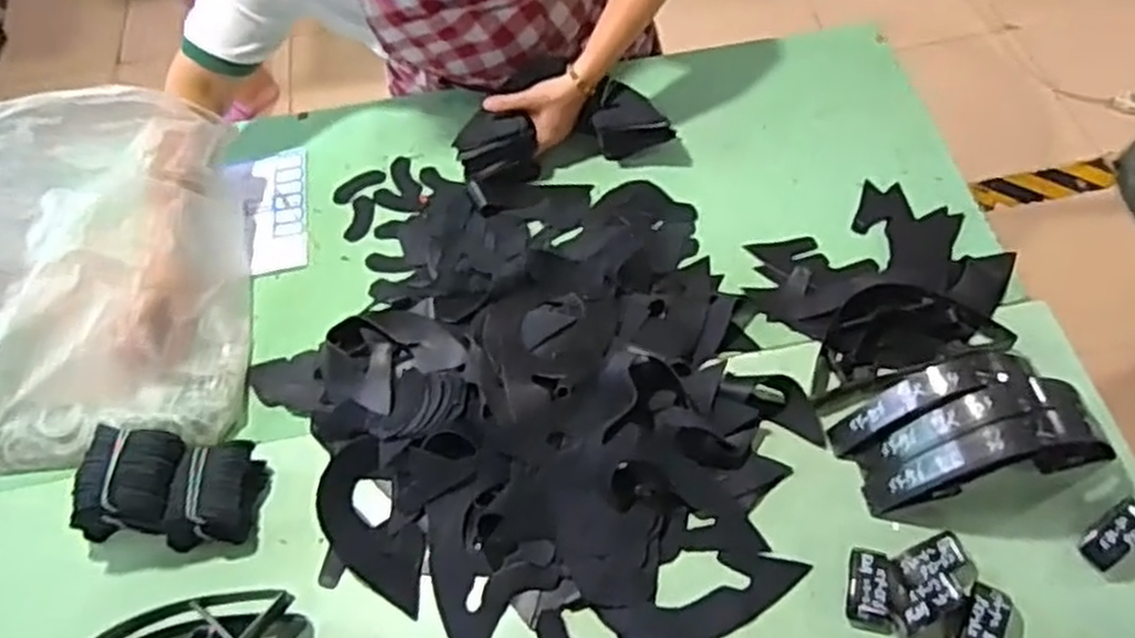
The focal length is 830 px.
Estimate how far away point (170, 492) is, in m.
0.77
